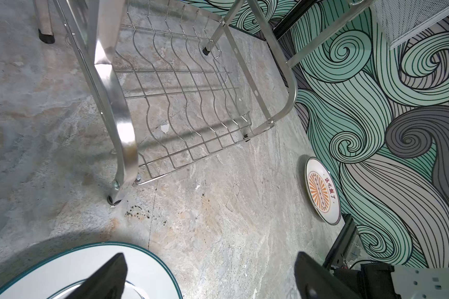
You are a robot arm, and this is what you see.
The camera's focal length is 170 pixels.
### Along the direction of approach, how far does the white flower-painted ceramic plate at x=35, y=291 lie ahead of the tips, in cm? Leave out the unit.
3.6

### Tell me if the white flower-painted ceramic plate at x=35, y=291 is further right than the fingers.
No

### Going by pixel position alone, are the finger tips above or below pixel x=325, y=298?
Above

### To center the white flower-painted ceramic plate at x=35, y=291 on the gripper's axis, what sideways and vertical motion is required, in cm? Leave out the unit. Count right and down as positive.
(-16.5, 9.1)

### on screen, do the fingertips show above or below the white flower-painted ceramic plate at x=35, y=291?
Above

